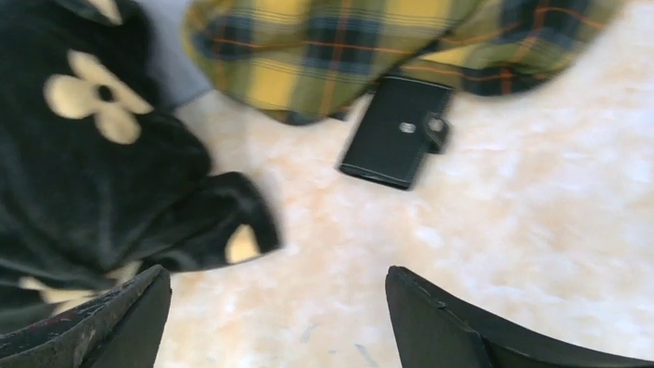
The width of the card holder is 8.0 centimeters.
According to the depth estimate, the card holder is 36.4 centimeters from the camera.
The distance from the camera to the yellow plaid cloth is 37.5 centimeters.
